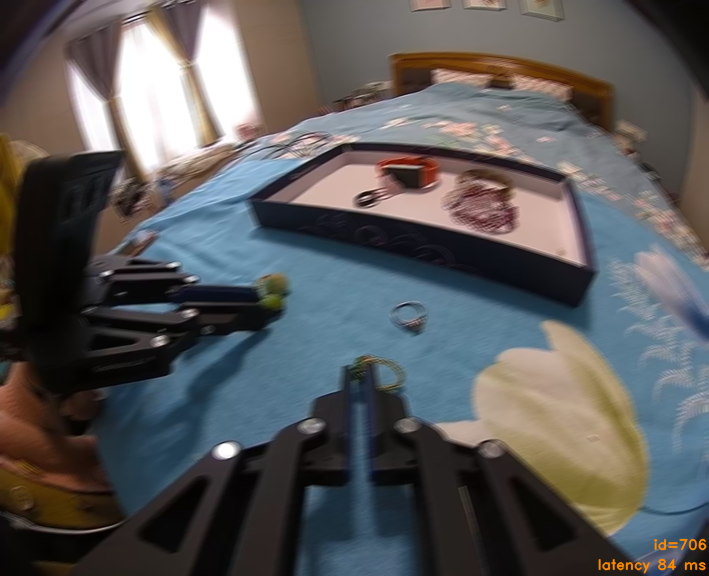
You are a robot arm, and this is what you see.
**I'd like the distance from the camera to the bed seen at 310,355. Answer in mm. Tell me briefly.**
Maybe 149 millimeters.

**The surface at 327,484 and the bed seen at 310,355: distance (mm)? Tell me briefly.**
Roughly 87 millimeters in a straight line.

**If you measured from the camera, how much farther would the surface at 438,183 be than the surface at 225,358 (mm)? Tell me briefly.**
Something like 113 millimeters.

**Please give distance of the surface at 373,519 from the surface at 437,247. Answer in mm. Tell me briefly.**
approx 158 millimeters

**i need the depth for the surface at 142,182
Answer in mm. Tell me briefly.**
Its depth is about 1517 millimeters.

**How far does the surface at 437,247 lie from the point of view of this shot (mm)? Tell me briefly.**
Maybe 169 millimeters.

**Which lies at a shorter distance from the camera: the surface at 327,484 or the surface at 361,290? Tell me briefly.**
Closer: the surface at 327,484

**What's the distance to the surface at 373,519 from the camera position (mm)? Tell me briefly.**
Maybe 87 millimeters.

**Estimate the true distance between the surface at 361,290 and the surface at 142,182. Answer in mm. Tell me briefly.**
Just about 2396 millimeters.

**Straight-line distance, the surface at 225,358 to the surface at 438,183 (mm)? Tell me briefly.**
Just about 266 millimeters.

